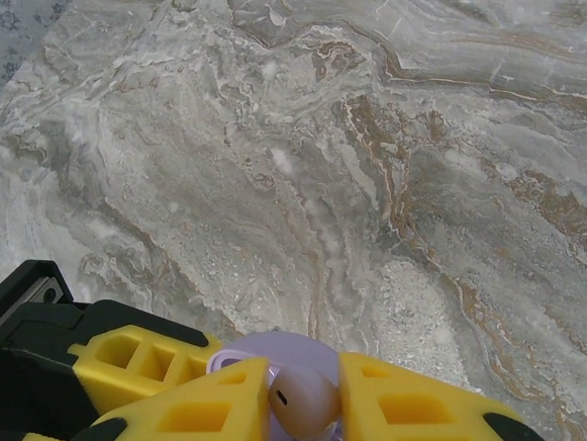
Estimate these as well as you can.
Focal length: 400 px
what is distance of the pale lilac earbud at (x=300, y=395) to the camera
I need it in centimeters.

Estimated at 8.5 cm.

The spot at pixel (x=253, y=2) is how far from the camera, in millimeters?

455 mm from the camera.

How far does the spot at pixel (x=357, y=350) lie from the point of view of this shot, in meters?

Looks like 0.287 m.

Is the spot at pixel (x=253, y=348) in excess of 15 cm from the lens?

No.

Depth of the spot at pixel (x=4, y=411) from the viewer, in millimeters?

Its depth is about 112 mm.

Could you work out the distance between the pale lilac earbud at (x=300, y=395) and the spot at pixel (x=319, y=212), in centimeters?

That's roughly 25.5 cm.

